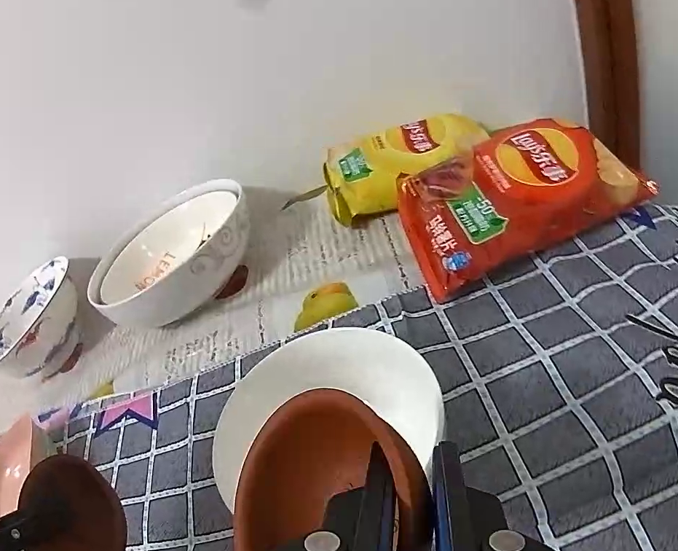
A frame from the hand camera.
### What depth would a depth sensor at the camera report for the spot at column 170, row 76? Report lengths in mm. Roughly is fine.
451

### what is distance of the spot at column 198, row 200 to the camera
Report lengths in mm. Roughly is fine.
511

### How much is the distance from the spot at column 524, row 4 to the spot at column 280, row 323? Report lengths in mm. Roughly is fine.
451

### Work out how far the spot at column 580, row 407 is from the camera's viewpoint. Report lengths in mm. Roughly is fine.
210

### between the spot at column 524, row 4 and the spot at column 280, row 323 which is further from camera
spot at column 524, row 4

